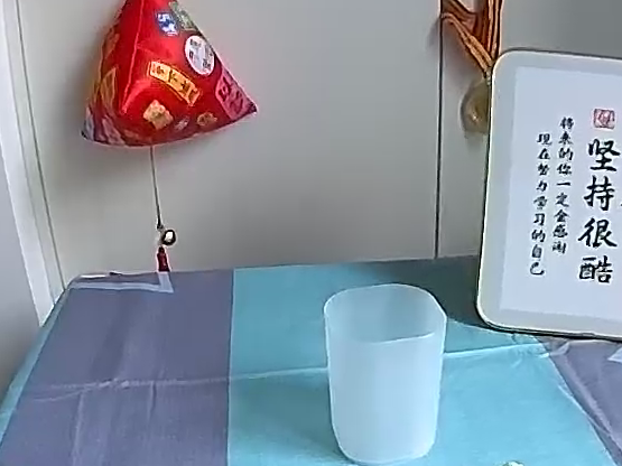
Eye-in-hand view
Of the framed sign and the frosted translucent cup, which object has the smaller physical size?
the frosted translucent cup
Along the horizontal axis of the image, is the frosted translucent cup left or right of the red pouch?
right
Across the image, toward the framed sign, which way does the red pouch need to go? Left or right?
right
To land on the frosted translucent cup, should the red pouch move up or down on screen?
down
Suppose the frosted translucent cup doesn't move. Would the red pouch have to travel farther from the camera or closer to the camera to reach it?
closer
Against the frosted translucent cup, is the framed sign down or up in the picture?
up
